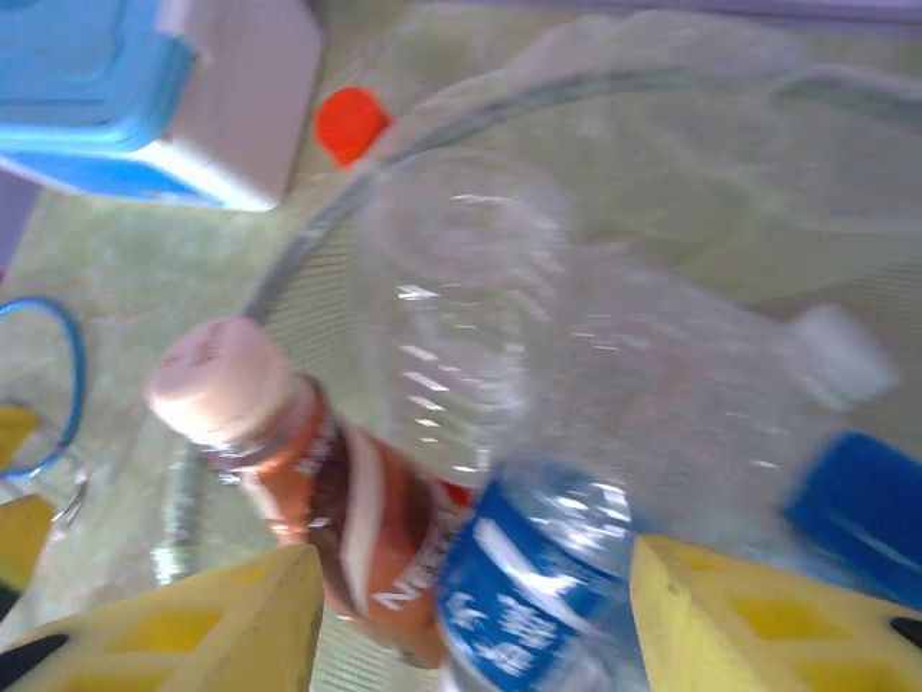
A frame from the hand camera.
I need to center on the blue-labelled bottle seen at (x=535, y=591). Shift left or right? Reply in plain English.
Answer: Right, no doubt.
How far should the end effector advance along its axis to be level with the brown bottle seen at (x=332, y=490)? Reply in plain English.
Answer: Still 6.0 cm.
Does the extended centerline of the gripper come within 2.8 cm of the brown bottle seen at (x=332, y=490)?
Answer: No
In the camera on the hand, the blue-labelled bottle seen at (x=535, y=591) is how much up or down from the gripper center line? Reply in plain English.
Answer: Roughly 4.6 cm down.
Compute the distance along the gripper's forward axis from the finger tips to the blue-labelled bottle seen at (x=535, y=591). Reply in plain English.
Answer: Roughly 3.6 cm ahead of the tips.
